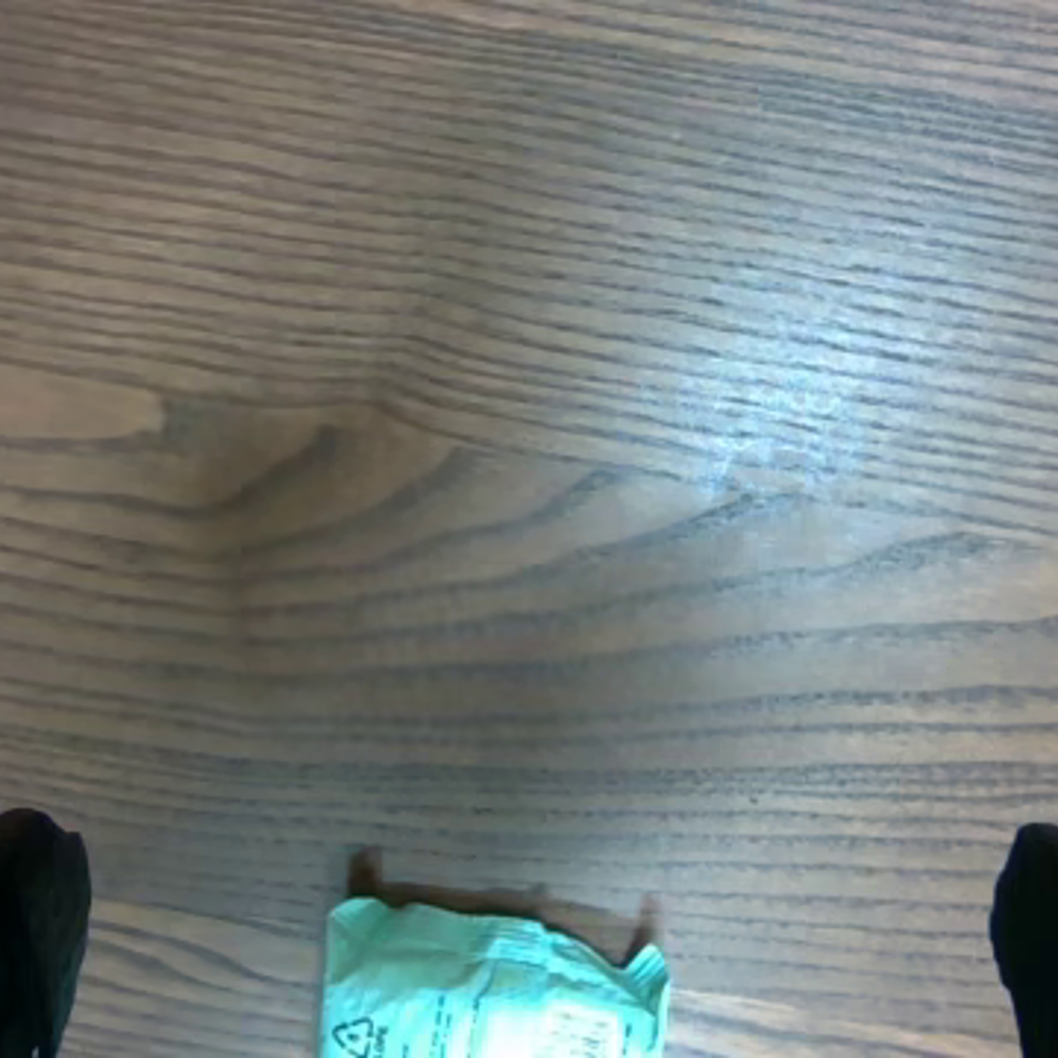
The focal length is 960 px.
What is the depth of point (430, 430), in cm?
21.3
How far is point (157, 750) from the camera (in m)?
0.224
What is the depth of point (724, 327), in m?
0.209
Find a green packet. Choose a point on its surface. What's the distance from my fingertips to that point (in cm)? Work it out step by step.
Where the fingertips would meet: pixel (516, 868), depth ≈ 9.5 cm
Green packet: pixel (454, 985), depth ≈ 20.9 cm
Forward = object depth − fingertip depth = 20.9 − 9.5 = 11.4 cm
Right of the fingertips ≈ -1.5 cm
Down from the fingertips ≈ 6.6 cm
Total distance = √(forward² + right² + down²) = √(11.4² + (-1.5)² + 6.6²) = 13.3 cm
